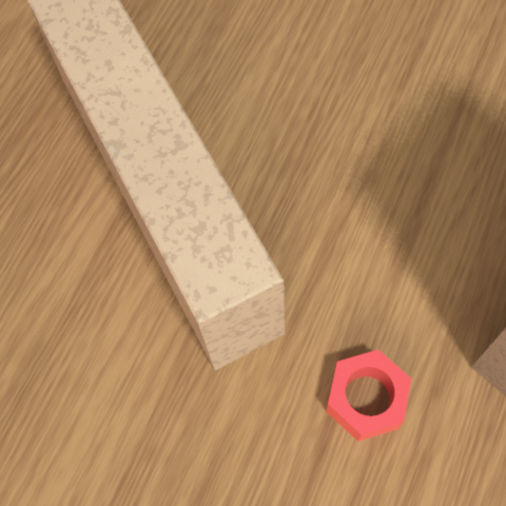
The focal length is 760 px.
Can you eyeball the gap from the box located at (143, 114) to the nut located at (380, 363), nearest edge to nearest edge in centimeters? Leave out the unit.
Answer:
2.3
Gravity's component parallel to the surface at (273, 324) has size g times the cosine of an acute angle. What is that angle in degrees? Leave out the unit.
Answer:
0
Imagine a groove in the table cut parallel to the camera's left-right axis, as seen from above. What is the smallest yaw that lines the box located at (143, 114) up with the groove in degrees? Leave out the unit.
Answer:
62
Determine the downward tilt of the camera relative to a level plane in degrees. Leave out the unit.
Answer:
67
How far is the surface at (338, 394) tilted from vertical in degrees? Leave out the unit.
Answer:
90
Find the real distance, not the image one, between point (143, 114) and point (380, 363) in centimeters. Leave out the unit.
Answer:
11.4
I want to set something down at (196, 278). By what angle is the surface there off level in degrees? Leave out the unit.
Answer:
0
